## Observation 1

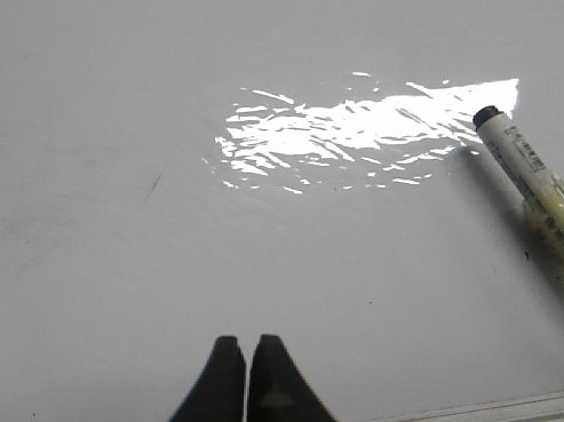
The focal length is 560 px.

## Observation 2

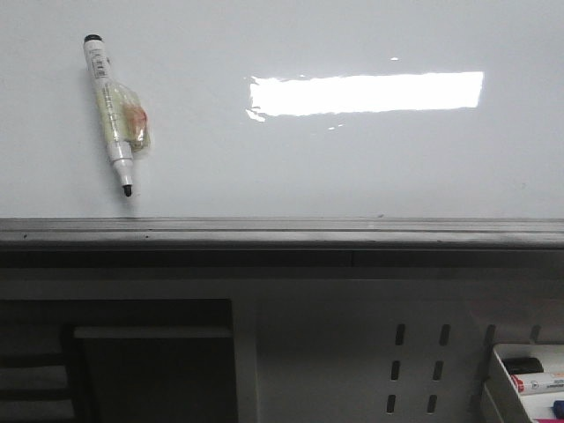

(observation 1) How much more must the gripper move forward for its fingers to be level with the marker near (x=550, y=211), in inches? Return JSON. {"estimate_in": 5.7}
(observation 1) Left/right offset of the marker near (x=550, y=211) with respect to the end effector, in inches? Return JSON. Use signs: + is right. {"right_in": 5.5}
